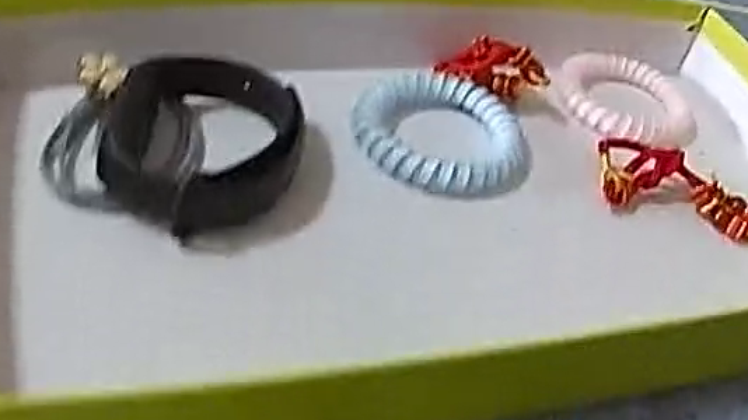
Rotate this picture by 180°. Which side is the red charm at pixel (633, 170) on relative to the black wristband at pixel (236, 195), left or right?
Left
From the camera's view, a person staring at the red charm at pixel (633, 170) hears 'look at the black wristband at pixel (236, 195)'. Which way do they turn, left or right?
Left
